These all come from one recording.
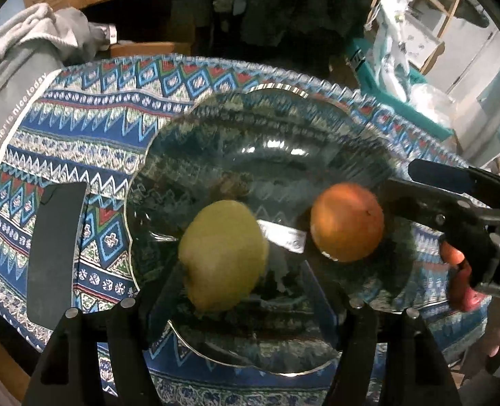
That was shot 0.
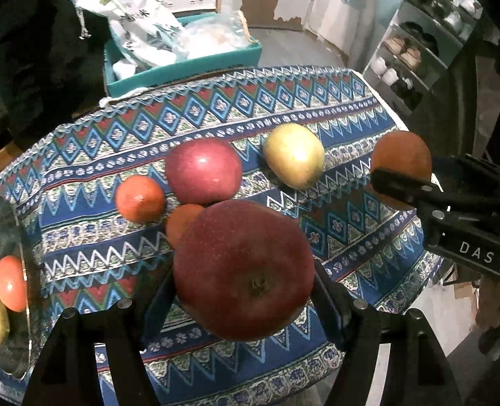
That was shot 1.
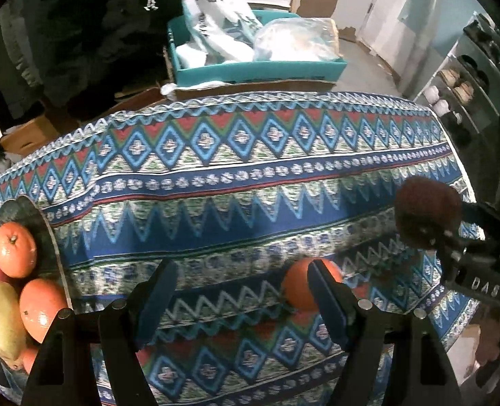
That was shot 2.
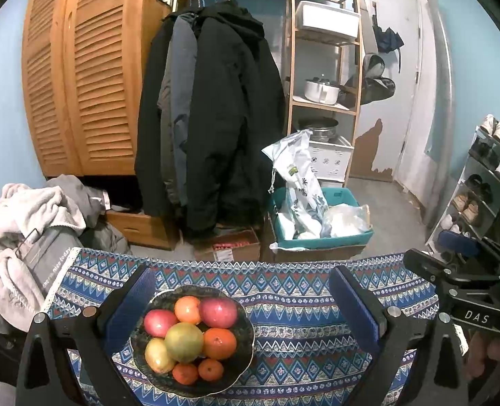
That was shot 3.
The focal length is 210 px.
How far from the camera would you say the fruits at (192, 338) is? The fruits at (192, 338) sits about 28.2 cm away.
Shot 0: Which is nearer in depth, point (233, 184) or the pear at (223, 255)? The pear at (223, 255).
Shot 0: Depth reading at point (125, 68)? Its depth is about 21.4 cm.
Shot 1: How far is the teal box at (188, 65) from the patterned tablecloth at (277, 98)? About 20.6 cm apart.
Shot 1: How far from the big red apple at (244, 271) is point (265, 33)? It comes to 169.2 cm.
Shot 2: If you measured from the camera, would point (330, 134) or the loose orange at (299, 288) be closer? the loose orange at (299, 288)
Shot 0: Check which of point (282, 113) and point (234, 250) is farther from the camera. The farther one is point (282, 113).
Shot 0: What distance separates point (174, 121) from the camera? 16.6 cm.
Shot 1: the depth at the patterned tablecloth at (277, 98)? The camera is 29.3 cm from the patterned tablecloth at (277, 98).
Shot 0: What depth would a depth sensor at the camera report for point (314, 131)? Approximately 20.0 cm.
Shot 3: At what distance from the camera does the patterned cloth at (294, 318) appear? Estimated at 39.6 cm.
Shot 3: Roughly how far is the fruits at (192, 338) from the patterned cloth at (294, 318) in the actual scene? Close to 22.4 cm.
